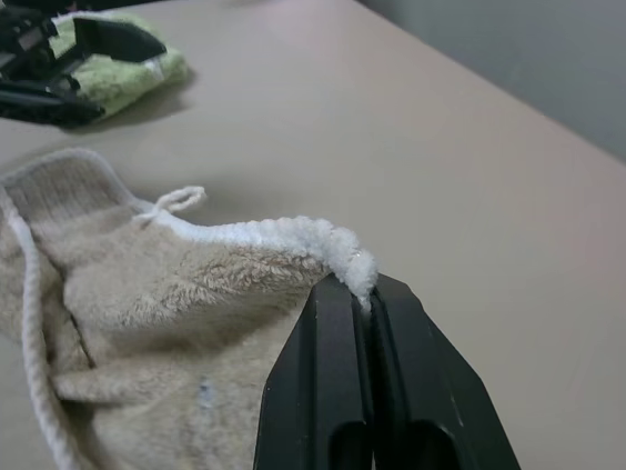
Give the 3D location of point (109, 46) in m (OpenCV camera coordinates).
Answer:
(-0.147, -0.136, 0.315)

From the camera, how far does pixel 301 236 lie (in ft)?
0.333

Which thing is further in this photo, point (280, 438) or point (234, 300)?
point (234, 300)

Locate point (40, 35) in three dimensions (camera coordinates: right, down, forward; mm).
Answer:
(-185, -136, 295)

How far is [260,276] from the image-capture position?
11.1cm

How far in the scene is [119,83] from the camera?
447mm

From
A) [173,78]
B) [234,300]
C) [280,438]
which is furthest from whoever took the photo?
[173,78]

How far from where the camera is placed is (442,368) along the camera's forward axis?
66 millimetres

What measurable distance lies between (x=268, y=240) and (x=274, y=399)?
0.050 meters

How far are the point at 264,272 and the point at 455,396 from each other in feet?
0.190

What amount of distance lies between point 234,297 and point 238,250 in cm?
1.3

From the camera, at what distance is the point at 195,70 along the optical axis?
0.553m

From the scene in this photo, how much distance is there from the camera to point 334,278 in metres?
0.090

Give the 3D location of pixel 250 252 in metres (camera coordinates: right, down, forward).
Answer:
(-0.016, 0.005, 0.111)

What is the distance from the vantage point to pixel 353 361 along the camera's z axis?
0.216ft

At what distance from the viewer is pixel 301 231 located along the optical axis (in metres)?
0.102

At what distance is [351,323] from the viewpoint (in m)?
0.073

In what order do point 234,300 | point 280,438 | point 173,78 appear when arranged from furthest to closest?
1. point 173,78
2. point 234,300
3. point 280,438

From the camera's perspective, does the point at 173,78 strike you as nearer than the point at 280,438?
No

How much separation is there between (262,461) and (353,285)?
37 mm

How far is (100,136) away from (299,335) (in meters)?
0.448
